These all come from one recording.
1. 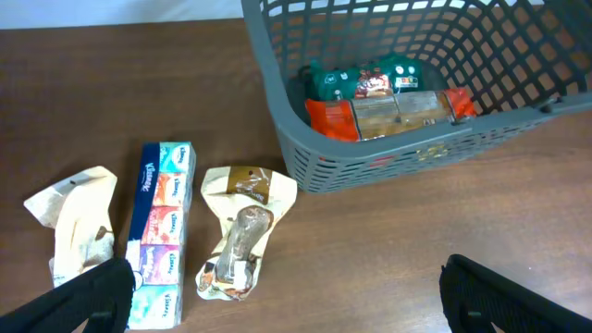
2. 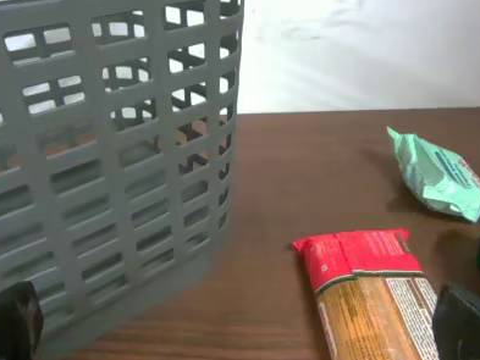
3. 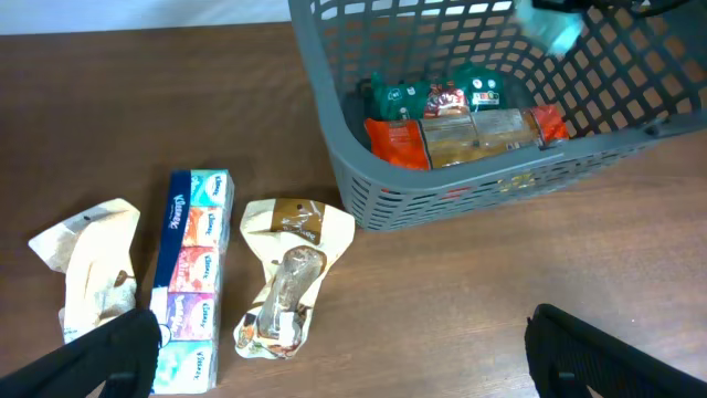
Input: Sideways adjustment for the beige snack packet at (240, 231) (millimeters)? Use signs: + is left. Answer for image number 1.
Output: +83
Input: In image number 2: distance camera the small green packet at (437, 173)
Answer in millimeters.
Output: 369
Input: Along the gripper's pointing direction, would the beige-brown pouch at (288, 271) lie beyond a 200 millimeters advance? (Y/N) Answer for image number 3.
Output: Y
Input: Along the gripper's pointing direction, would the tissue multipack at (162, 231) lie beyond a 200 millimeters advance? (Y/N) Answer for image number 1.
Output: Y
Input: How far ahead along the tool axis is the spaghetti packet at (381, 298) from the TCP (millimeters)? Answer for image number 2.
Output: 124
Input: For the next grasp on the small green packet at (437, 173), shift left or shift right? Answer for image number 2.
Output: right
